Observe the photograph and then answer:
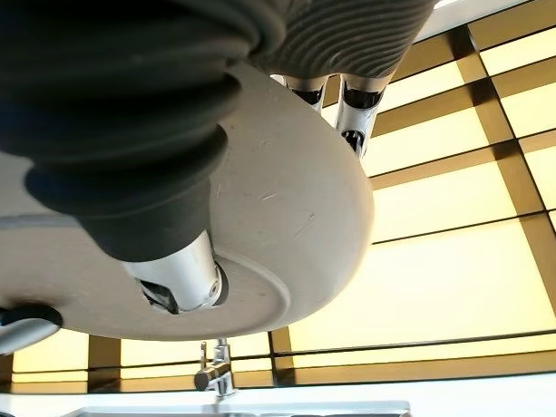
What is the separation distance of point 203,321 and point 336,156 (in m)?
0.136

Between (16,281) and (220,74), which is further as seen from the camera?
(16,281)

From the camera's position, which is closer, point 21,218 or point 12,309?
point 21,218

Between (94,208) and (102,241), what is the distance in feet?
0.054

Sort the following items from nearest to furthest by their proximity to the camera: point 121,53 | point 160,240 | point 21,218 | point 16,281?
point 121,53, point 160,240, point 21,218, point 16,281

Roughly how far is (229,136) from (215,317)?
12.8 centimetres

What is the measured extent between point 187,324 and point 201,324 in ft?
0.036

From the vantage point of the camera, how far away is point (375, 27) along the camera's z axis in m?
0.083

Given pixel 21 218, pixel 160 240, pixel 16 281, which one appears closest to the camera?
pixel 160 240

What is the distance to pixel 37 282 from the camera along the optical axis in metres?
0.126

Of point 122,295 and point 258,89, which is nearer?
point 258,89

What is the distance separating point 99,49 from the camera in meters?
0.039

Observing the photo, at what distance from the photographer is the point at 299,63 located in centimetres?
9.7

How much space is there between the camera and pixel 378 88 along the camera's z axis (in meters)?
0.130

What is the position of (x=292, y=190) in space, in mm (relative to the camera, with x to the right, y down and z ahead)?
(5, -6, 97)

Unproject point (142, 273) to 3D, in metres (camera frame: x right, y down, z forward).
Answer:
(-0.038, 0.018, 0.078)

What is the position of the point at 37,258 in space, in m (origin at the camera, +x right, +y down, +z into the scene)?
(-0.098, 0.021, 0.112)

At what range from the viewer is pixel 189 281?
3.33 inches

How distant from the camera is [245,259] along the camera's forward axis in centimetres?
10.9

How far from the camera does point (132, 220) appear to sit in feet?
0.197

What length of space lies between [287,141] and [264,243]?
3.9cm

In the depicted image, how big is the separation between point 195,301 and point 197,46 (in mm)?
75

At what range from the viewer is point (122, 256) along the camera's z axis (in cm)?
7.0
